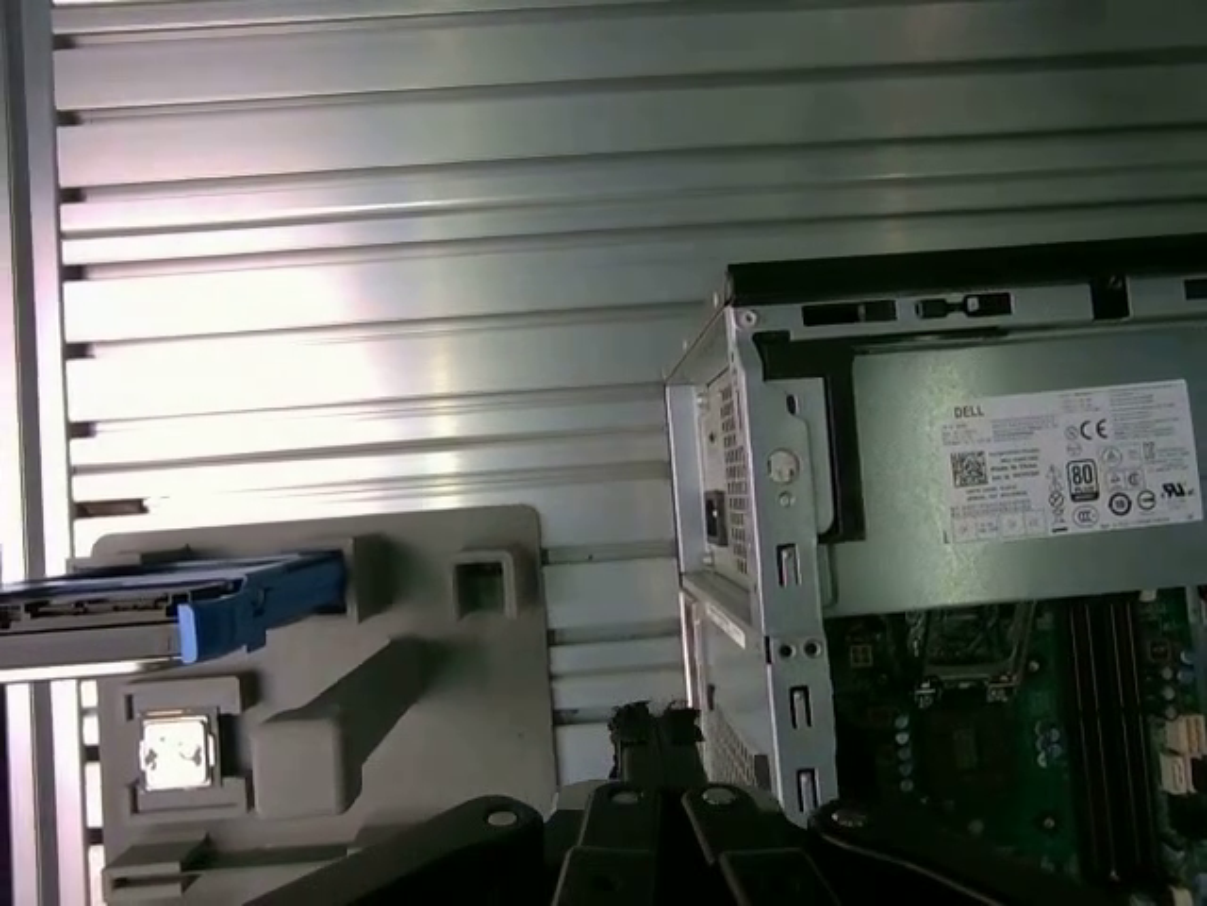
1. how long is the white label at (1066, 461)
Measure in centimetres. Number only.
7.6
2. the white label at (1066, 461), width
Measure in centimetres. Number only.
4.2
